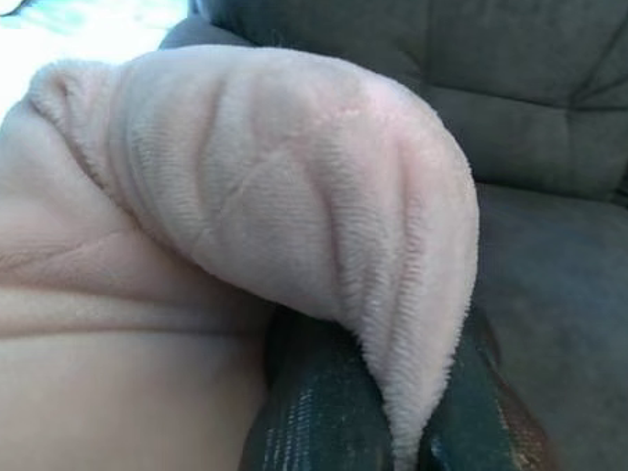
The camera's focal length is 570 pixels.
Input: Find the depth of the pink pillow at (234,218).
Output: 0.075 meters, roughly.
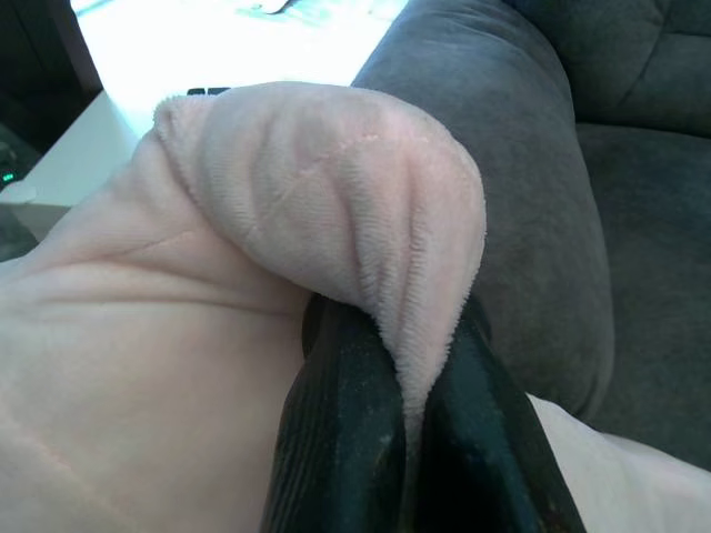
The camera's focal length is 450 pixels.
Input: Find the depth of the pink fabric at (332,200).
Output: 0.068 meters, roughly.
